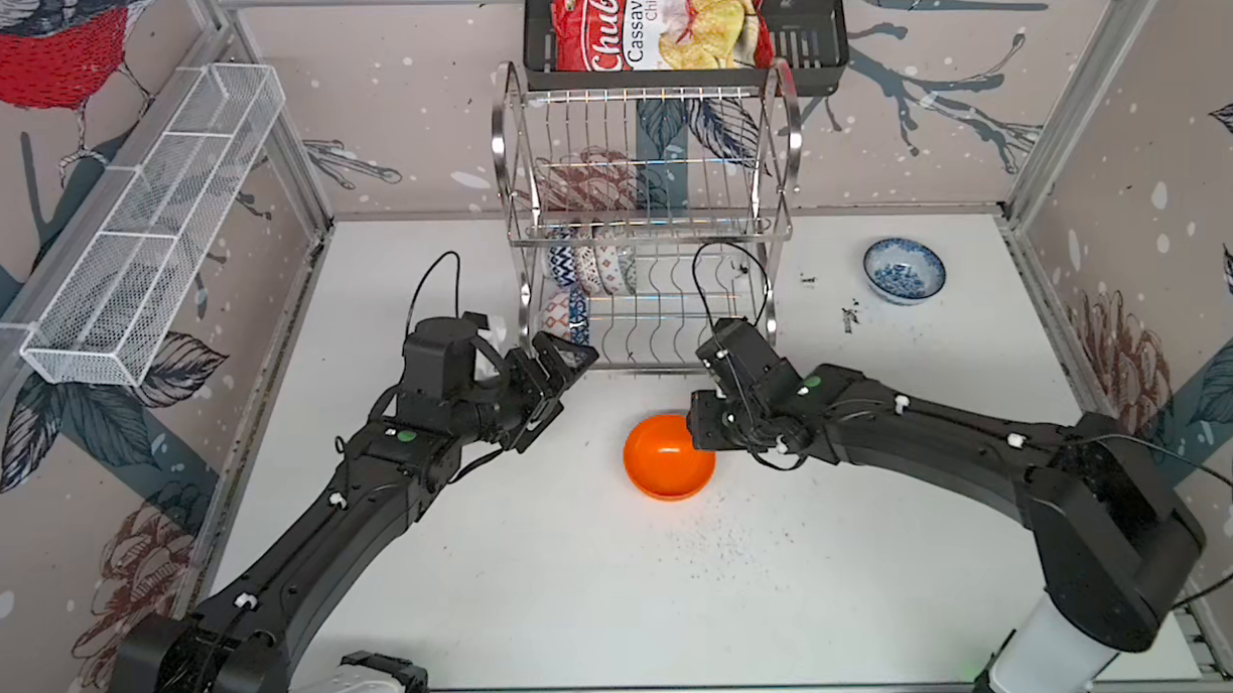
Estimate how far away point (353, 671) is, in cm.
62.5
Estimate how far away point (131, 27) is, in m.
0.854
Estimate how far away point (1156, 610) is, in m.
0.455
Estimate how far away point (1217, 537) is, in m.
0.858
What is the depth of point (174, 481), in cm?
90.1
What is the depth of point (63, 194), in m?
0.747
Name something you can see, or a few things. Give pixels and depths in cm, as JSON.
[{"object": "dark red pattern bowl", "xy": [587, 259], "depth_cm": 100.5}, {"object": "blue floral small bowl", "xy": [900, 269], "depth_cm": 114.6}, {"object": "green pattern bowl", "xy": [630, 264], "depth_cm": 111.3}, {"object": "red cassava chips bag", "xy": [654, 11], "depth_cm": 90.3}]
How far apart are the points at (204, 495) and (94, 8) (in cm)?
60.2
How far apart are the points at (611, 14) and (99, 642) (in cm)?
89.5
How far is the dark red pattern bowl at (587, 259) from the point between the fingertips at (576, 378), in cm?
21.9
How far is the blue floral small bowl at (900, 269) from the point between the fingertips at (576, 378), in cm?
58.7
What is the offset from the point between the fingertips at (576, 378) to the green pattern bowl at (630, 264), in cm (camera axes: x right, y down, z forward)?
6.0, -13.4, 27.7
